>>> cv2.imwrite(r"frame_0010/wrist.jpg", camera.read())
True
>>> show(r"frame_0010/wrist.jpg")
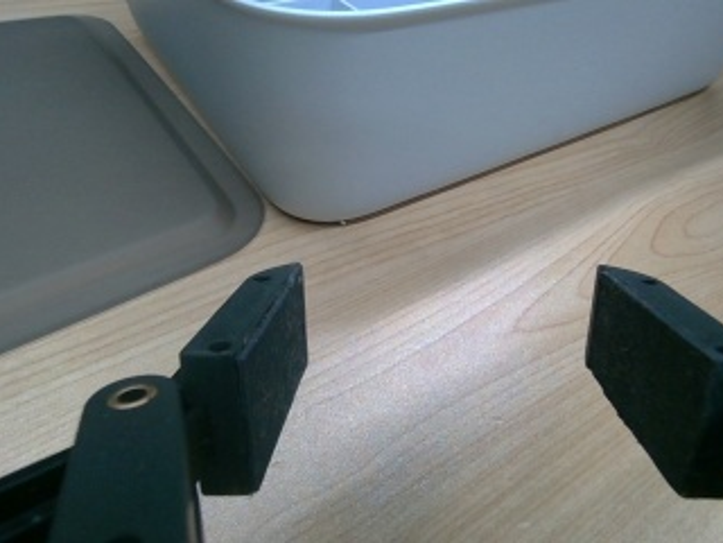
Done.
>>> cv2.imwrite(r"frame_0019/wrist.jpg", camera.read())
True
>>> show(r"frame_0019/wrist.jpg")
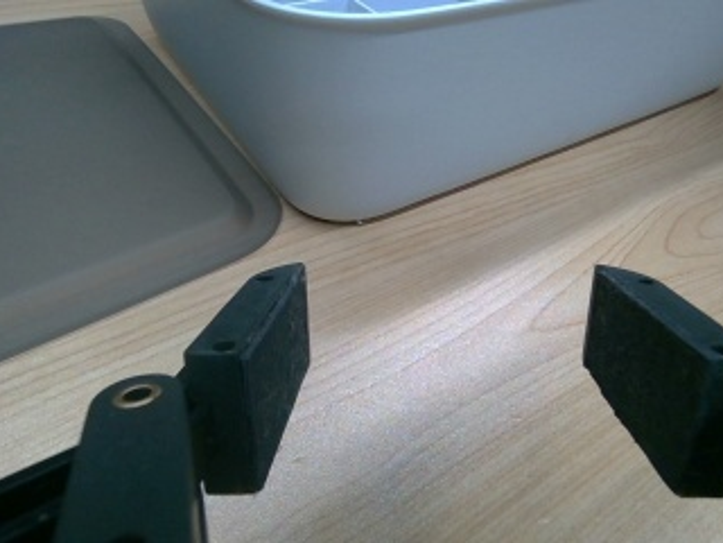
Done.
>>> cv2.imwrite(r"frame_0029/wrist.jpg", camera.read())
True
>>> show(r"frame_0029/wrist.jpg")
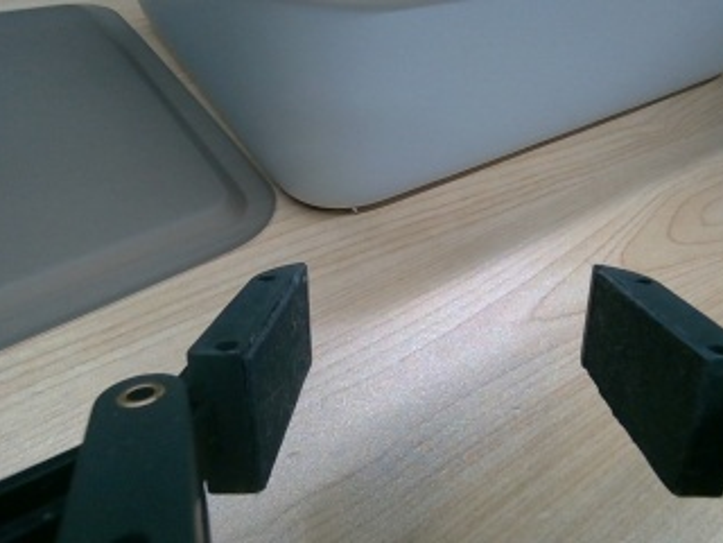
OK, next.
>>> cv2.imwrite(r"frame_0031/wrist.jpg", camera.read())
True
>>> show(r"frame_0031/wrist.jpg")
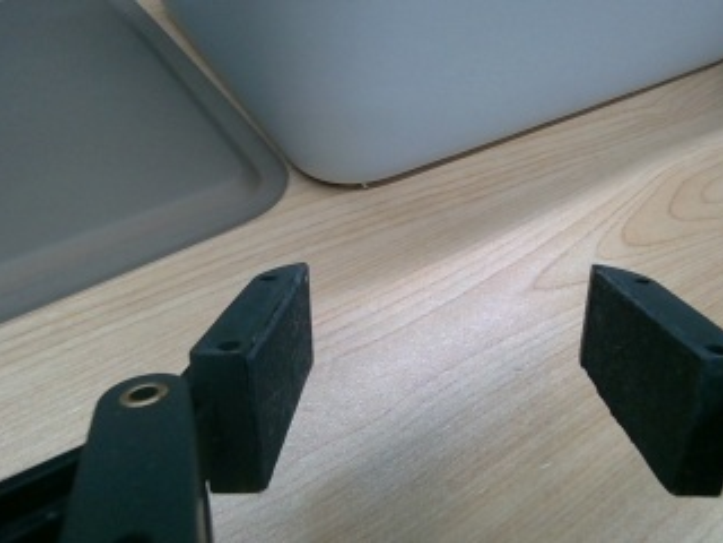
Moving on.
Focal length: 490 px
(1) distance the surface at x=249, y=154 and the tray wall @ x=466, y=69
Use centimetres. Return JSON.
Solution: {"value_cm": 9.2}
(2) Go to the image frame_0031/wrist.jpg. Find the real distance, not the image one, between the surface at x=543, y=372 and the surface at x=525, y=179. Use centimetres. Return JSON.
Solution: {"value_cm": 9.2}
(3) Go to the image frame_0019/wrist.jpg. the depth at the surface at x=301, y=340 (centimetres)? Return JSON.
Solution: {"value_cm": 9.9}
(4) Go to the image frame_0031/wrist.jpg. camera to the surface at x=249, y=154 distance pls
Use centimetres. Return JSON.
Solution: {"value_cm": 20.5}
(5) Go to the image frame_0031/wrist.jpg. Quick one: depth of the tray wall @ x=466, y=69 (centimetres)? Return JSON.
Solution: {"value_cm": 17.3}
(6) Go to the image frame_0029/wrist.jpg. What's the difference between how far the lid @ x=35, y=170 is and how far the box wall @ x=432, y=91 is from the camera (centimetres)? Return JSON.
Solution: {"value_cm": 3.6}
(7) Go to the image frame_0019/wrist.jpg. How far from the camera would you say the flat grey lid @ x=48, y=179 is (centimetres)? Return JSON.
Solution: {"value_cm": 20.1}
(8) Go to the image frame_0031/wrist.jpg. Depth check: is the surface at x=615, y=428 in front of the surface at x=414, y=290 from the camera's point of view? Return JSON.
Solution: {"value": true}
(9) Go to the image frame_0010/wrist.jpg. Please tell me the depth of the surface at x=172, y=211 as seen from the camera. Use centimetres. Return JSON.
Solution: {"value_cm": 19.0}
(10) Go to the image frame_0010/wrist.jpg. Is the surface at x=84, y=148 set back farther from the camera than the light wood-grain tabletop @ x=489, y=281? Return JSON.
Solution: {"value": true}
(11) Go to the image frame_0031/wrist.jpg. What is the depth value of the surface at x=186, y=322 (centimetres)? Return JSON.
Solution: {"value_cm": 15.3}
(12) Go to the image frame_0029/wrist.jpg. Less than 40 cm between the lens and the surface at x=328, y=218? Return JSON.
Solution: {"value": true}
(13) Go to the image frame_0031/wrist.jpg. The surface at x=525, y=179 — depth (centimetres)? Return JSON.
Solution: {"value_cm": 20.1}
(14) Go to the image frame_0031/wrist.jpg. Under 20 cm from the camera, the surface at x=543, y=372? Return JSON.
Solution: {"value": true}
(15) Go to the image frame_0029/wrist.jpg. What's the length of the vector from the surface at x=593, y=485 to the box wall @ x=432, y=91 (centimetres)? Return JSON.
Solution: {"value_cm": 12.6}
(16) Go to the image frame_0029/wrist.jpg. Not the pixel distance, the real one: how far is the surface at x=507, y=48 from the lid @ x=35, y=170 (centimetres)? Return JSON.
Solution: {"value_cm": 18.1}
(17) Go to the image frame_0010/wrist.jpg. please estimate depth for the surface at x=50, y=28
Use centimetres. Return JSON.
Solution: {"value_cm": 29.0}
